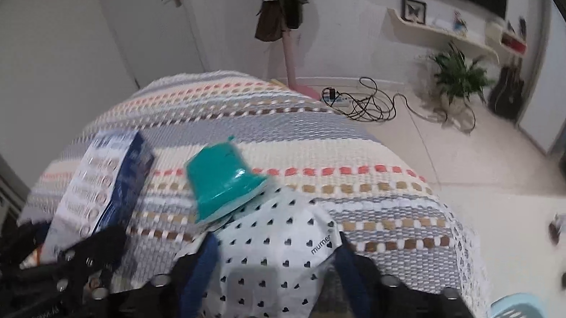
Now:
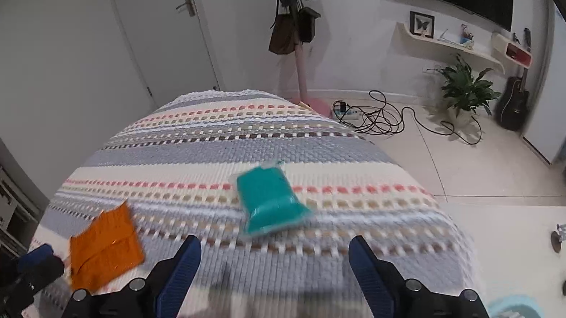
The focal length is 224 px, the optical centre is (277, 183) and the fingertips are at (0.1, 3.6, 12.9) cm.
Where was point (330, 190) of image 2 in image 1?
[295, 172]
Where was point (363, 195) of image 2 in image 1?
[335, 178]
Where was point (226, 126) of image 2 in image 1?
[189, 107]
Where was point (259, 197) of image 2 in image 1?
[205, 180]
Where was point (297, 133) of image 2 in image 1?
[263, 110]
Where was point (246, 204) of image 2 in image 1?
[193, 189]
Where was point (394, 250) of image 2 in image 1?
[373, 244]
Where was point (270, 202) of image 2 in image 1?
[216, 185]
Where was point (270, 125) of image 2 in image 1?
[234, 104]
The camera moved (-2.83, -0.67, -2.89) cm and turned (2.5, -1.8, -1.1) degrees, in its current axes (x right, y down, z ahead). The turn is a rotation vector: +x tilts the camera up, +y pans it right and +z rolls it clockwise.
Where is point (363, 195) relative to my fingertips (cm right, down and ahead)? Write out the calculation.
In image 1: (335, 178)
Lens distortion: too large to triangulate
Estimated depth ≈ 18.0 cm
Right of the camera ≈ 7.3 cm
Down from the camera ≈ 1.1 cm
Offset = (right, down, depth) - fingertips = (7.3, 1.1, 18.0) - (0.1, 3.6, 12.9) = (7.2, -2.5, 5.1) cm
If I closed now, would that point be between the fingertips? no
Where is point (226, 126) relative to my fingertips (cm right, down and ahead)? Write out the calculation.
In image 1: (189, 107)
Lens distortion: too large to triangulate
Estimated depth ≈ 26.9 cm
Right of the camera ≈ -6.3 cm
Down from the camera ≈ -7.2 cm
Offset = (right, down, depth) - fingertips = (-6.3, -7.2, 26.9) - (0.1, 3.6, 12.9) = (-6.4, -10.8, 14.0) cm
If I closed now, would that point be between the fingertips? no
